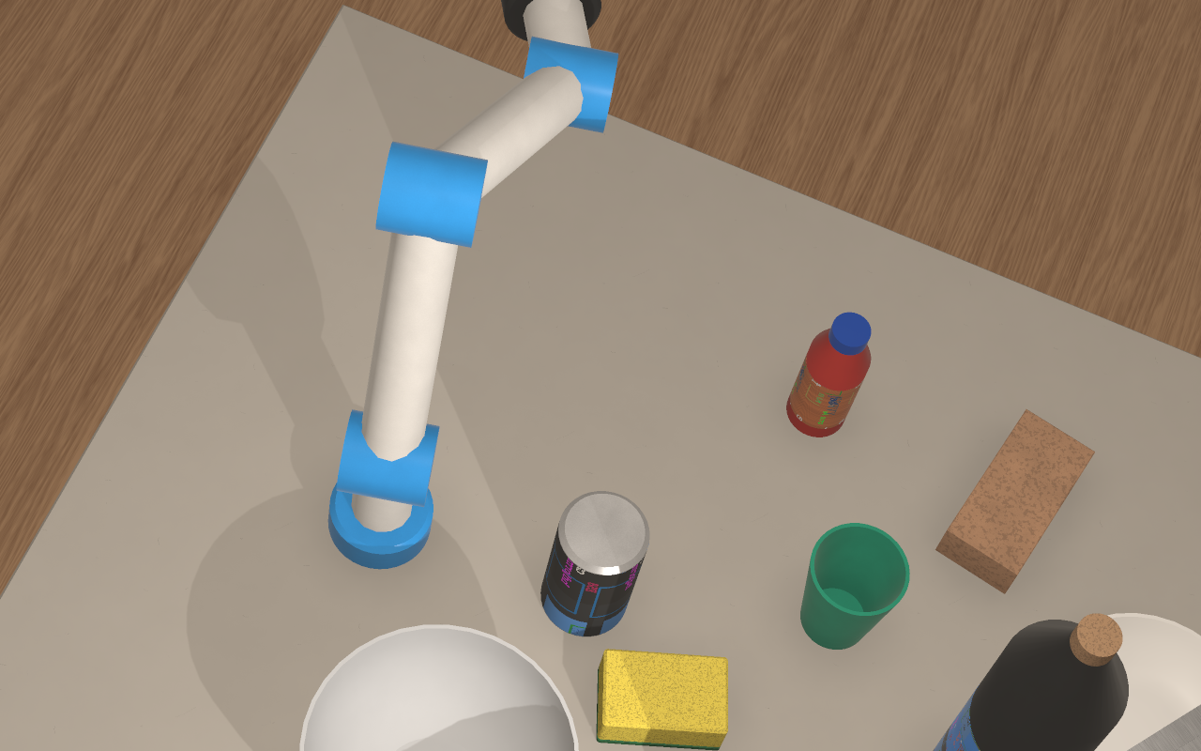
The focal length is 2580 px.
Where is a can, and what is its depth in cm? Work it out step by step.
Position in the image: (594, 563)
Edges: (552, 549), (636, 578)
Apparent size = sqrt((636 - 552)**2 + (578 - 549)**2) = 89 px
Actual size ~ 6.4 cm
Depth = focal length * actual size / apparent size = 2580 * 6.4 / 89 = 185.5 cm
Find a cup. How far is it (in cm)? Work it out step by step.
Position in the image: (852, 583)
Edges: (802, 626), (891, 537)
Apparent size = sqrt((891 - 802)**2 + (626 - 537)**2) = 126 px
Actual size ~ 9.8 cm
Depth = focal length * actual size / apparent size = 2580 * 9.8 / 126 = 200.7 cm
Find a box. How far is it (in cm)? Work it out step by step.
Position in the image: (1014, 501)
Edges: (970, 571), (1060, 430)
Apparent size = sqrt((1060 - 970)**2 + (571 - 430)**2) = 167 px
Actual size ~ 13.7 cm
Depth = focal length * actual size / apparent size = 2580 * 13.7 / 167 = 211.7 cm
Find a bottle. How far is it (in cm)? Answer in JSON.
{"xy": [1047, 691], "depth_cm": 167.2}
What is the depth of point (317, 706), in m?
1.80
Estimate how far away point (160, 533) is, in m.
1.93
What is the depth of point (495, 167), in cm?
173.2
